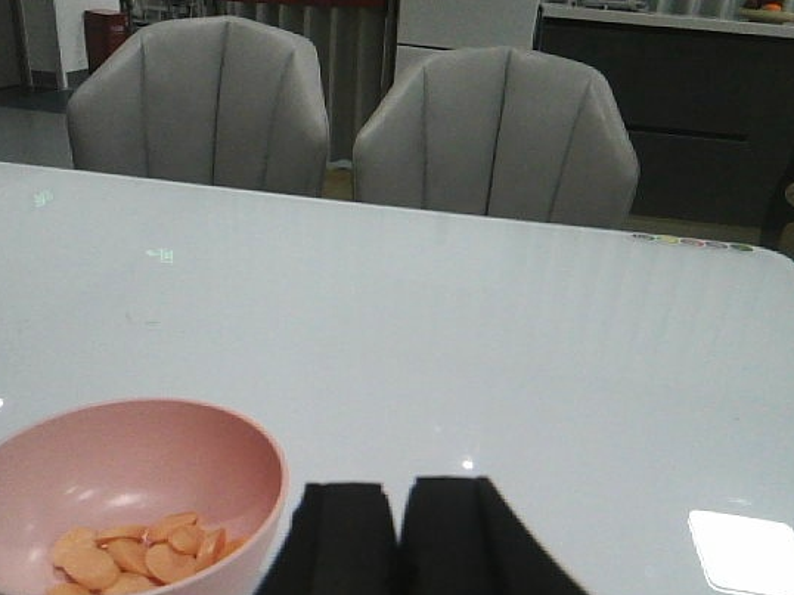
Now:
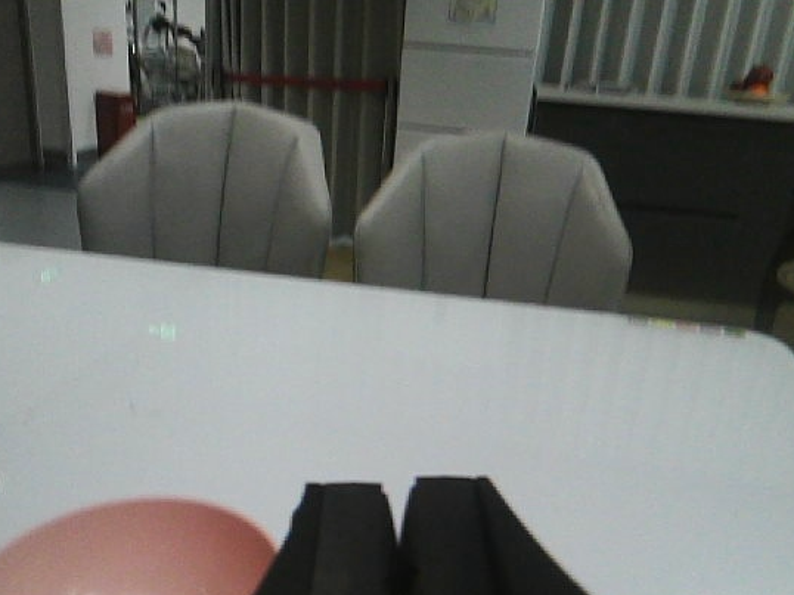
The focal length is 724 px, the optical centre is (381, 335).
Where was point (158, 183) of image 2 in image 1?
[150, 99]
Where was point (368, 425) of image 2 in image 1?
[367, 337]
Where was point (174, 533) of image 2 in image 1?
[173, 433]
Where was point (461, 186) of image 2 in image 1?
[463, 102]
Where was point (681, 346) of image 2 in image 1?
[684, 261]
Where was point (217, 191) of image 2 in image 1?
[212, 108]
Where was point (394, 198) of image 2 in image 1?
[394, 114]
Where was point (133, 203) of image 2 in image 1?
[125, 120]
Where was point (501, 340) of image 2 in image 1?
[502, 256]
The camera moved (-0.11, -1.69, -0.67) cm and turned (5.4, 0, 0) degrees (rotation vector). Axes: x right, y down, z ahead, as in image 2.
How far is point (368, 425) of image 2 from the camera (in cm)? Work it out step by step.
In image 1: (367, 337)
Lens distortion: small
Corrected for the turn = (367, 337) rotated by (-5.4, 0, 0) degrees = (367, 405)
Parallax in y = 405 − 425 = -20 px
Pixels from centre = 405 − 335 = 70 px
Depth = (focal length × move down − pixels from centre × move ahead) / parallax = (724 × (-1.69) − 70 × (-0.67)) / (-20) = (-1223.56 − (-46.9)) / (-20) = -1176.66 / (-20) = 58.8 cm
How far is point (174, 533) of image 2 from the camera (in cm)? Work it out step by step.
In image 1: (173, 433)
Lens distortion: small
Corrected for the turn = (173, 433) rotated by (-5.4, 0, 0) degrees = (169, 504)
Parallax in y = 504 − 533 = -29 px
Pixels from centre = 504 − 335 = 169 px
Depth = (focal length × move down − pixels from centre × move ahead) / parallax = (724 × (-1.69) − 169 × (-0.67)) / (-29) = (-1223.56 − (-113.23)) / (-29) = -1110.33 / (-29) = 38.3 cm
